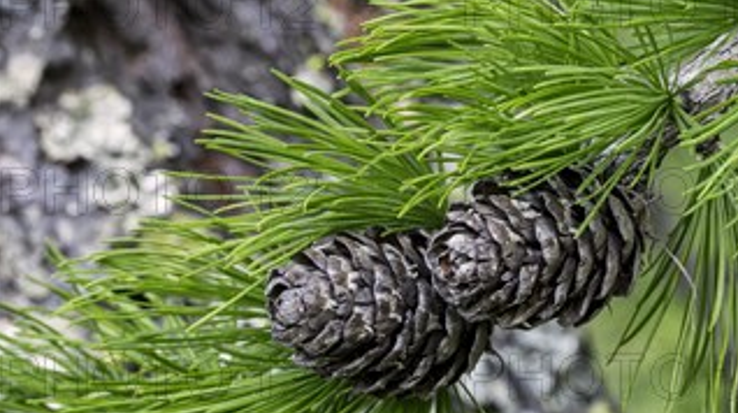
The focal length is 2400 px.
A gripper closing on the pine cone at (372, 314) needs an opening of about 1.0 inches.
